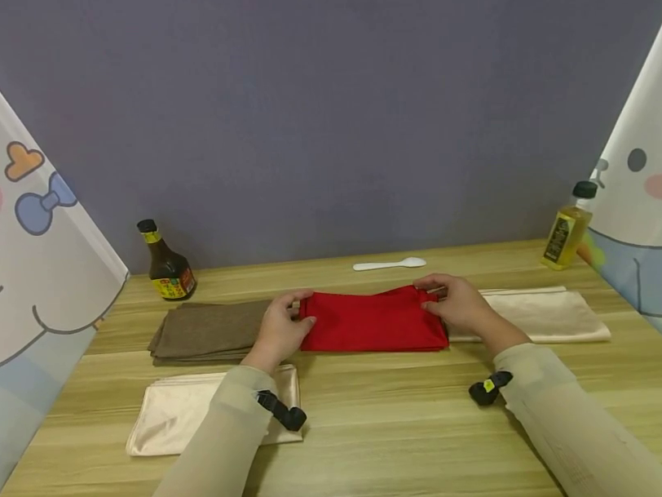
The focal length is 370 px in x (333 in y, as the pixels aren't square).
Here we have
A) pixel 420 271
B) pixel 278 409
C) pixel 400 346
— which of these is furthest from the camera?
pixel 420 271

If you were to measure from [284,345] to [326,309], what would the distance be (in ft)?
0.464

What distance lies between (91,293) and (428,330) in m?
0.650

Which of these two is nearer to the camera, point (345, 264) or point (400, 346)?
point (400, 346)

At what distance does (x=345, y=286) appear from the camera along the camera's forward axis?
709 mm

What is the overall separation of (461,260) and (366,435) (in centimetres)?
45.0

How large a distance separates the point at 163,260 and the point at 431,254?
582 millimetres

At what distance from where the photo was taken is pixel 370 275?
2.494 feet

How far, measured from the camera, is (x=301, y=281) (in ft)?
2.494

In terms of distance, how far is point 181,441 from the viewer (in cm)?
52.5

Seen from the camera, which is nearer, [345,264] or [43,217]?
[43,217]

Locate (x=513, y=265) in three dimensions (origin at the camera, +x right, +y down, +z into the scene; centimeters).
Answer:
(37.3, 3.8, 77.7)

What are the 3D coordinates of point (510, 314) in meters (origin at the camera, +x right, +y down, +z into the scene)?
(0.312, 0.126, 0.665)

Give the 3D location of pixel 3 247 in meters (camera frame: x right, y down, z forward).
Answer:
(-0.499, -0.002, 0.534)

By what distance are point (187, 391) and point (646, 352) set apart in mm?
711

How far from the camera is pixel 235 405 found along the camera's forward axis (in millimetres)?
475

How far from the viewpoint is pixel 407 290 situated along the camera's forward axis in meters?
0.688

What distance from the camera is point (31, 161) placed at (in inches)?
22.85

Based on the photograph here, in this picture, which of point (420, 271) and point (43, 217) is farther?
point (420, 271)

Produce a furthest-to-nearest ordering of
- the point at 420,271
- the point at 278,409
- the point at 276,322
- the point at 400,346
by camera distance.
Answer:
the point at 420,271 → the point at 400,346 → the point at 276,322 → the point at 278,409

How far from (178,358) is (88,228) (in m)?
0.343

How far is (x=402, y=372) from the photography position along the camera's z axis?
593 millimetres

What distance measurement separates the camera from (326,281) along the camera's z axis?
740 millimetres
